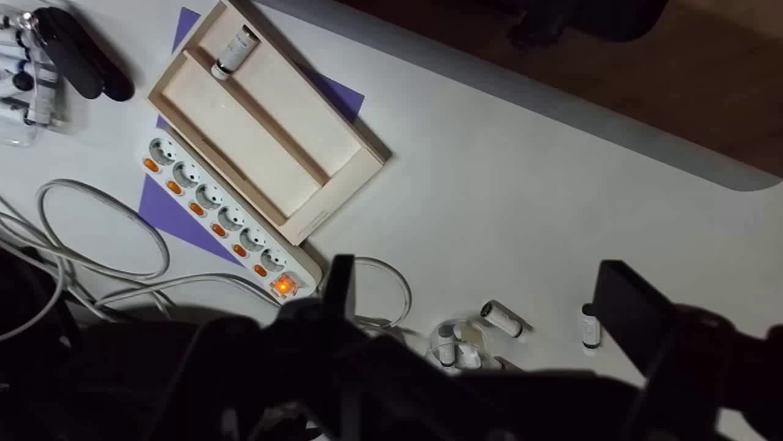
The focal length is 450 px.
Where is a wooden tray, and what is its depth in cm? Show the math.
Position in the image: (257, 120)
Edge pixels: (186, 38), (339, 205)
Apparent size = √((339 - 186)² + (205 - 38)²) = 226 px
Actual size ≈ 28.7 cm
Distance = focal length · actual size / apparent size = 450 · 28.7 / 226 = 57.1 cm
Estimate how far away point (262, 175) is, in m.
0.637
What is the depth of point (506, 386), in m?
0.093
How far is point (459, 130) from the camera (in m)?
0.581
